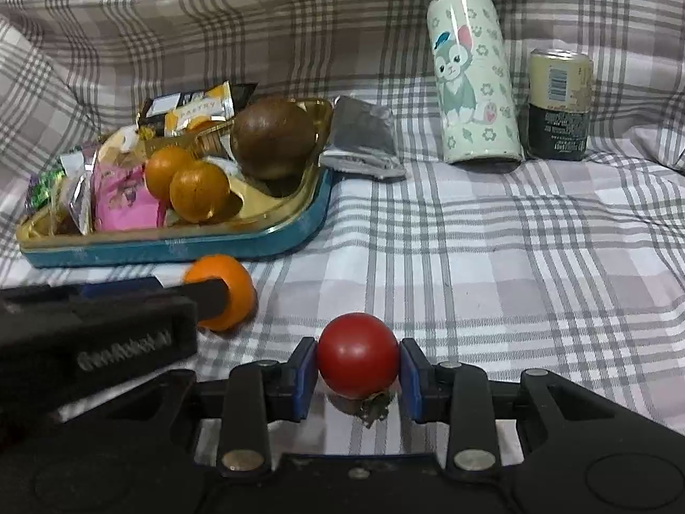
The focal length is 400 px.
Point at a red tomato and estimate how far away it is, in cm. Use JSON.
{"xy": [358, 355], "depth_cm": 12.8}
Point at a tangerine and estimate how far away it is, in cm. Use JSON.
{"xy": [239, 296], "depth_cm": 20.2}
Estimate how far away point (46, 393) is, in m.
0.062
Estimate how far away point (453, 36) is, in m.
0.281
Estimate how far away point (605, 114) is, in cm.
30.3
